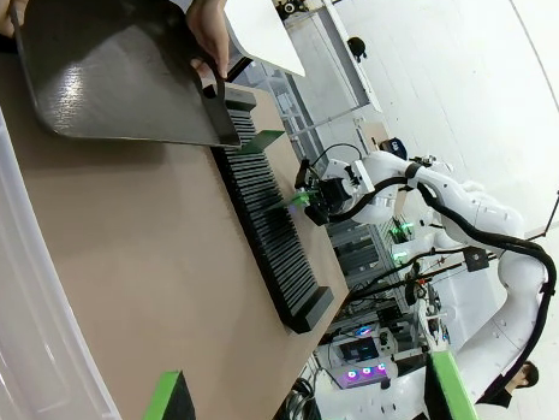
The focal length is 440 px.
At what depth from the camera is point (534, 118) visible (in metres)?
3.128

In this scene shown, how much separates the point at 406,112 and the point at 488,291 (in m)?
1.605

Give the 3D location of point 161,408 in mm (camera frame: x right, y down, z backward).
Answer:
(-37, 60, -120)

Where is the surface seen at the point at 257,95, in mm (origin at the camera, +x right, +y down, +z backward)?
(-53, -277, -1034)

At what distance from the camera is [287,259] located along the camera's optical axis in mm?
847

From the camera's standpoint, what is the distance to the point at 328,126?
3.631 metres

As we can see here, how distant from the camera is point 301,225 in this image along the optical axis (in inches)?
39.55

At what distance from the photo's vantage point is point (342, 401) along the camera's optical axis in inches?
38.20

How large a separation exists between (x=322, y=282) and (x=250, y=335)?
1.201ft

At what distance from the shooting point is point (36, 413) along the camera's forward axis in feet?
1.013

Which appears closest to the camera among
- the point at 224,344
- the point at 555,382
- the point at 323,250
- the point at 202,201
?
the point at 224,344

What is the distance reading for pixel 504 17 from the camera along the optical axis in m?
3.050

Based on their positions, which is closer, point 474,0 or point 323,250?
point 323,250

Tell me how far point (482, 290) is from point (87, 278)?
112.70 inches

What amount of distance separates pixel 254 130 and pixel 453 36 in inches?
119.08

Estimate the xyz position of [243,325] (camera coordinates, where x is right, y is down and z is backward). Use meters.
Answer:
(-0.057, 0.179, -0.661)

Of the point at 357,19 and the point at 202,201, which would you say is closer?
the point at 202,201

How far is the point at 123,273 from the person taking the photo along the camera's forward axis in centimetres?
47.7

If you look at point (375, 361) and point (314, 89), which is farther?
point (314, 89)

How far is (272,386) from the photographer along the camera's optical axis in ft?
2.179

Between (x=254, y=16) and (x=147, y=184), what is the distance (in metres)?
0.989

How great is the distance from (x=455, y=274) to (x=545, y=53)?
6.675 feet

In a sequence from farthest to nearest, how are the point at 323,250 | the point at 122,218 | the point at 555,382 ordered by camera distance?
1. the point at 555,382
2. the point at 323,250
3. the point at 122,218
